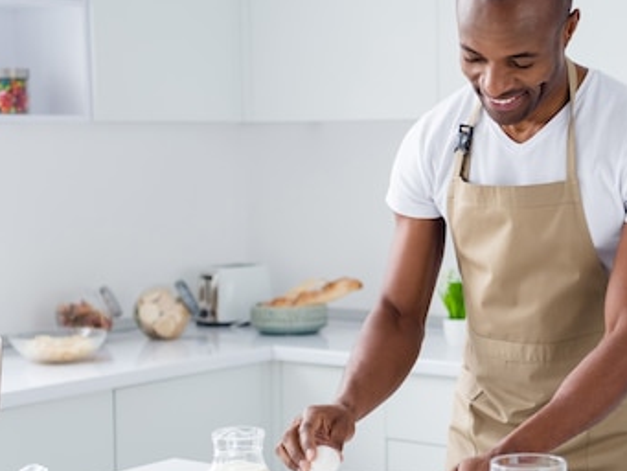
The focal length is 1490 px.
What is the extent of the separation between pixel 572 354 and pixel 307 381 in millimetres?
1601

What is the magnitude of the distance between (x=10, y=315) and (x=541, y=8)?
2.26m

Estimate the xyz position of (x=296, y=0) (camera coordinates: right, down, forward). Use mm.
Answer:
(-46, -661, 4233)

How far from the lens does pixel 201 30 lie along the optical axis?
4.28m

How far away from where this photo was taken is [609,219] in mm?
2337

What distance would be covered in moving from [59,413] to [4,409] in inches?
6.5

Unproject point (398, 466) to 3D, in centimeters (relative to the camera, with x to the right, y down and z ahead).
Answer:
(21, 59, 377)

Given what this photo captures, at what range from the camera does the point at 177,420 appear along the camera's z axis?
3731mm

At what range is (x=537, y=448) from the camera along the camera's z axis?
6.53 feet

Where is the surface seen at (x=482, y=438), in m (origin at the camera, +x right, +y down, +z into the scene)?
(0.28, 0.34, 2.47)

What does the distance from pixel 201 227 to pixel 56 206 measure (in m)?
0.59

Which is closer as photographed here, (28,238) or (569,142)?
(569,142)

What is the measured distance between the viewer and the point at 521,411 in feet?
7.96

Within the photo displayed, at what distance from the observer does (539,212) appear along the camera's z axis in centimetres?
236

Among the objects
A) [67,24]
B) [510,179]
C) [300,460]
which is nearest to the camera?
[300,460]

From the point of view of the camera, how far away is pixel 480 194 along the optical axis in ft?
7.93

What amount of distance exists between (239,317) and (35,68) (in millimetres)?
918

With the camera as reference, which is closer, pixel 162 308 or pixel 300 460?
pixel 300 460

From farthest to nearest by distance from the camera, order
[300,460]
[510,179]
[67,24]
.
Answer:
[67,24]
[510,179]
[300,460]

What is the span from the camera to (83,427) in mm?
3471

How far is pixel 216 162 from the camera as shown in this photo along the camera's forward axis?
15.1 ft

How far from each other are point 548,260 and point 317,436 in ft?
1.82

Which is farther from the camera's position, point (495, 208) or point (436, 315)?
point (436, 315)
